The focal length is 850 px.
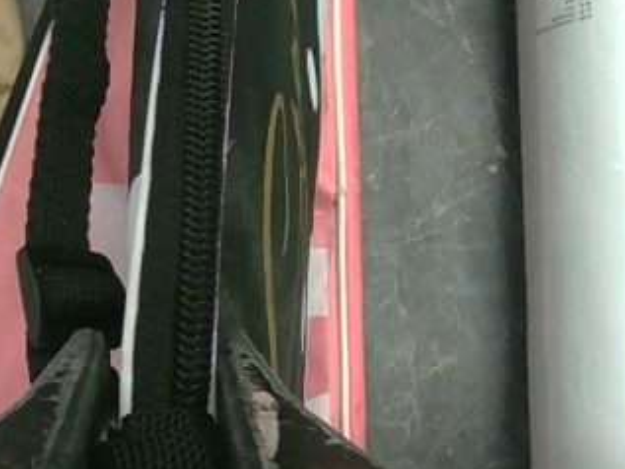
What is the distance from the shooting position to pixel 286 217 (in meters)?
0.171

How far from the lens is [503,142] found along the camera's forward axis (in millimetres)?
372

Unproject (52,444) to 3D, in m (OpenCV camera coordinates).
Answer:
(-0.029, 0.023, 0.091)

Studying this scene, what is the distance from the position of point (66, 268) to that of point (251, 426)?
2.57 inches

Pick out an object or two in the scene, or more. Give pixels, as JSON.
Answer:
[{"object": "strap", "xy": [81, 64]}]

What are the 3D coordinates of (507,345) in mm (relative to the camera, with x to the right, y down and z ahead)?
(76, 45, 361)

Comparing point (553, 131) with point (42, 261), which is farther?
point (553, 131)

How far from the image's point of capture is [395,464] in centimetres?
35.7

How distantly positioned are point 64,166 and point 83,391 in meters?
0.059

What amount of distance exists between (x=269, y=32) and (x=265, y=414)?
0.273 feet

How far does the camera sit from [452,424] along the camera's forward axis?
35.7 cm

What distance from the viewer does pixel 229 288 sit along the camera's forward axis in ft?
0.445

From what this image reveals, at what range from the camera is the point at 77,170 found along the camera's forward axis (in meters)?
0.155

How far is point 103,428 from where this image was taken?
11.6cm

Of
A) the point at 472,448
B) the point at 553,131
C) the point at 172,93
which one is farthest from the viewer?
the point at 472,448

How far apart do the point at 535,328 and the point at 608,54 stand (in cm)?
9.9

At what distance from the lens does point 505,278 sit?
364mm

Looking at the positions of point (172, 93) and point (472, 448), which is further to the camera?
point (472, 448)
